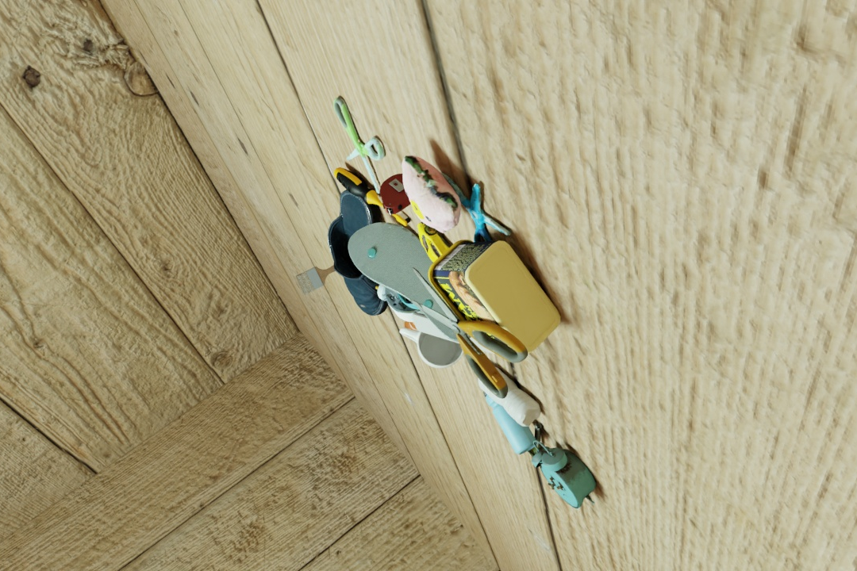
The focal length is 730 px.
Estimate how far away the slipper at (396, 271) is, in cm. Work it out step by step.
Opposite edges: (349, 237), (459, 316)
Real size across the line of sight: about 20.9 cm
Apparent size = sqrt((459 - 349)^2 + (316 - 237)^2) = 135 px
Depth = focal length * real size / apparent size = 730 * 20.9 / 135 = 113.0 cm
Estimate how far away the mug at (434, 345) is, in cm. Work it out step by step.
Opposite edges: (400, 333), (462, 352)
Real size across the line of sight: about 11.2 cm
Apparent size = sqrt((462 - 400)^2 + (352 - 333)^2) = 65 px
Depth = focal length * real size / apparent size = 730 * 11.2 / 65 = 125.8 cm
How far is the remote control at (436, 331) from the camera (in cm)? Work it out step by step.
Opposite edges: (417, 313), (480, 345)
Real size across the line of sight: about 11.2 cm
Apparent size = sqrt((480 - 417)^2 + (345 - 313)^2) = 71 px
Depth = focal length * real size / apparent size = 730 * 11.2 / 71 = 115.2 cm
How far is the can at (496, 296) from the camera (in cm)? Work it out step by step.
Opposite edges: (455, 247), (544, 340)
Real size across the line of sight: about 15.4 cm
Apparent size = sqrt((544 - 455)^2 + (340 - 247)^2) = 129 px
Depth = focal length * real size / apparent size = 730 * 15.4 / 129 = 87.1 cm
